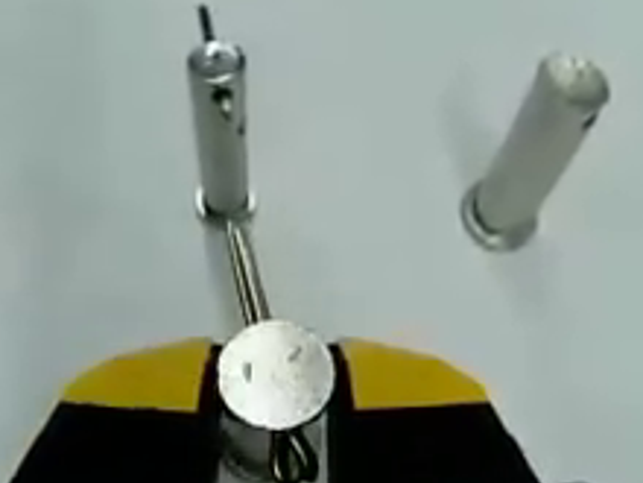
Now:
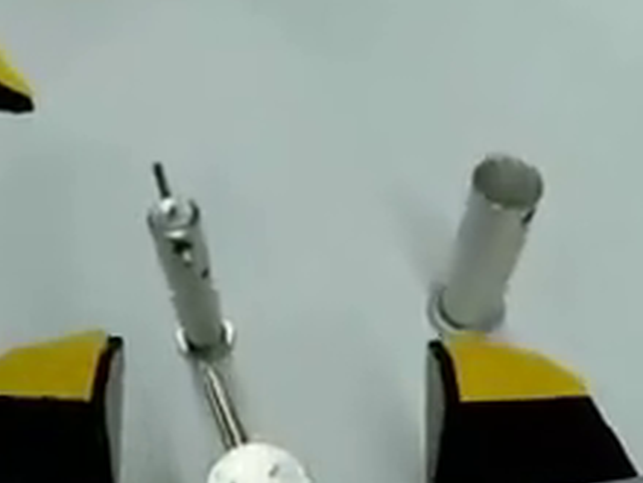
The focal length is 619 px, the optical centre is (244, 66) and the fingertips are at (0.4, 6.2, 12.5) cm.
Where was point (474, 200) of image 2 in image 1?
[535, 94]
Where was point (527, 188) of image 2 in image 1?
[593, 90]
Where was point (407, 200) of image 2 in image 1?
[453, 91]
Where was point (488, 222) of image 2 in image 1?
[547, 120]
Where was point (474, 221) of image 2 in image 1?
[531, 116]
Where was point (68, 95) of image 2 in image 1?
out of view
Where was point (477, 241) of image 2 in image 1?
[529, 139]
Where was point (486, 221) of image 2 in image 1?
[544, 117]
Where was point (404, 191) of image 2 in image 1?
[451, 81]
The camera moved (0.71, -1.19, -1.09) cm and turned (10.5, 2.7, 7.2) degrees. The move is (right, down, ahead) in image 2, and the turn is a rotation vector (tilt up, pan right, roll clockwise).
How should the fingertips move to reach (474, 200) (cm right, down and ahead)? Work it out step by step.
In image 1: (535, 94)
Lens distortion: too large to triangulate
Depth ≈ 15.4 cm
Right of the camera ≈ 6.1 cm
Down from the camera ≈ 3.6 cm
Offset = (right, down, depth) − fingertips = (6.1, 3.6, 15.4) − (0.4, 6.2, 12.5) = (5.7, -2.6, 2.9) cm
Between the fingers? no
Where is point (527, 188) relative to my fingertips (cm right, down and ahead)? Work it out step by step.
In image 1: (593, 90)
Lens distortion: too large to triangulate
Depth ≈ 14.8 cm
Right of the camera ≈ 7.4 cm
Down from the camera ≈ 3.2 cm
Offset = (right, down, depth) − fingertips = (7.4, 3.2, 14.8) − (0.4, 6.2, 12.5) = (7.0, -3.0, 2.3) cm
Between the fingers? no
